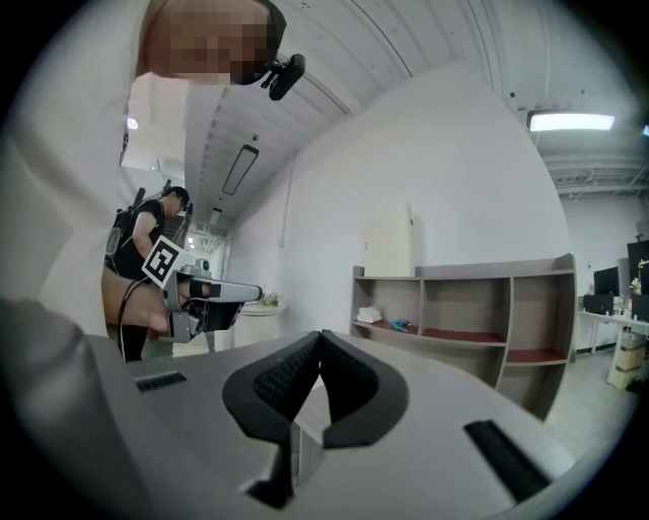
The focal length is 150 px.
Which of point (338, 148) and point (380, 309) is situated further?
point (338, 148)

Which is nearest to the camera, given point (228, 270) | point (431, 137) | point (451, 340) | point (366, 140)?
point (451, 340)

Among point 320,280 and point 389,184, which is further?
point 320,280

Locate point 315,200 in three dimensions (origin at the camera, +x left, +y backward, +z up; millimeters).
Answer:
(74, -1339, 504)

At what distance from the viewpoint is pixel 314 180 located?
1.43 m

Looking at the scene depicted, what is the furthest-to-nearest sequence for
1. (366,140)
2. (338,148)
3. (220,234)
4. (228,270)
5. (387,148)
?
(220,234)
(228,270)
(338,148)
(366,140)
(387,148)

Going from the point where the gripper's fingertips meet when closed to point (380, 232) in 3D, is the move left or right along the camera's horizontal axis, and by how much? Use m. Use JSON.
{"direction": "right", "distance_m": 0.284}

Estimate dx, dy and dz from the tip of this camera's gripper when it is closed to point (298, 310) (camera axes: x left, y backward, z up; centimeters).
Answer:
(20.5, -111.7, -39.9)

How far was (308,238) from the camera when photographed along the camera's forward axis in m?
1.30

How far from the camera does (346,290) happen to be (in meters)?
0.92

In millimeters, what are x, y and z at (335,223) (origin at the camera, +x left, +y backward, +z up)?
(-82, -1102, 236)

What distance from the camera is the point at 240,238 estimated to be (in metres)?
3.30

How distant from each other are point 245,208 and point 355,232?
11.782 feet

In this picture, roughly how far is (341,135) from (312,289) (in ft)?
4.84

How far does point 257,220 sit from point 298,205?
1.37m

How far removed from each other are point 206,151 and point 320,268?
8.621 ft

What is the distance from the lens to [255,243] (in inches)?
93.70

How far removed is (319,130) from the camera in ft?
5.18

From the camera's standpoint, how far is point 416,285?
627 millimetres

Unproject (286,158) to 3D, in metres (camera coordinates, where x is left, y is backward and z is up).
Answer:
(0.575, -2.079, 1.489)

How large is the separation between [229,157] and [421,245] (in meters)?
2.85

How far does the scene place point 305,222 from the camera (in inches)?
54.55

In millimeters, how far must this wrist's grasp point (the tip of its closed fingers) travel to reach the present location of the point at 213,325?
215

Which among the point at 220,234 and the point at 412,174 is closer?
the point at 412,174

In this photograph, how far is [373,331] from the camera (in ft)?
2.38

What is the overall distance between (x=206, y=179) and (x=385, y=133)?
3347 mm

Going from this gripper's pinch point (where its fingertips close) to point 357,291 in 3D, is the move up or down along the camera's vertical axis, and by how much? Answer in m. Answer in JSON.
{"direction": "down", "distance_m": 0.125}
